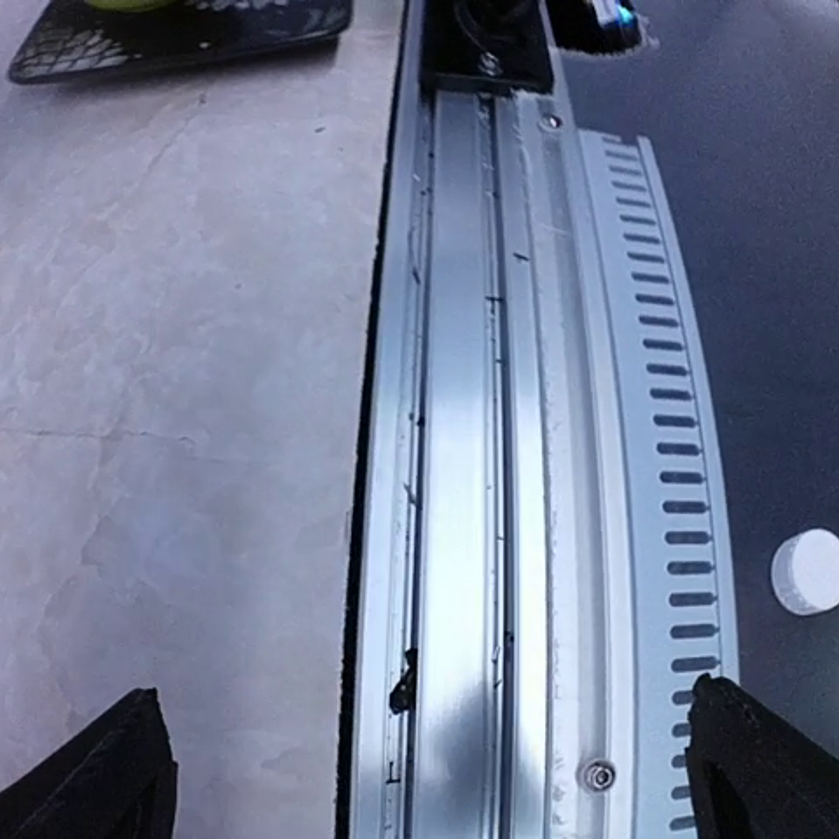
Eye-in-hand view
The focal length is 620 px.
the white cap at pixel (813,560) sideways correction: 14 cm right
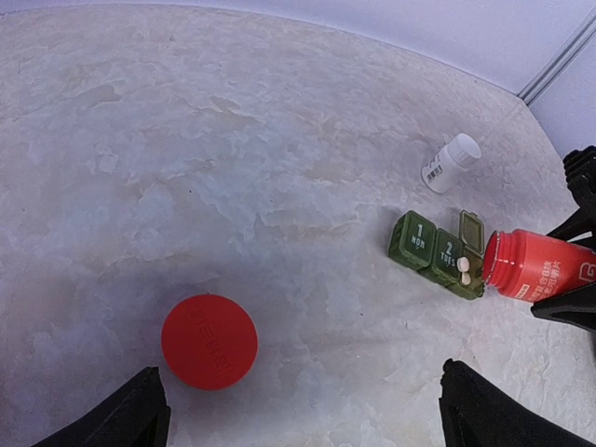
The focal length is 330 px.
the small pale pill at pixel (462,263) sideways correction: 13 cm right
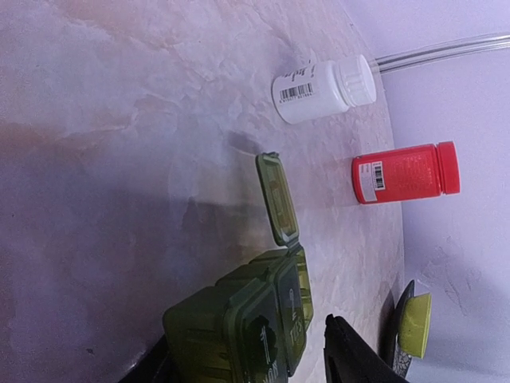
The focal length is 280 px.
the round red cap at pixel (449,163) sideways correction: 17 cm right
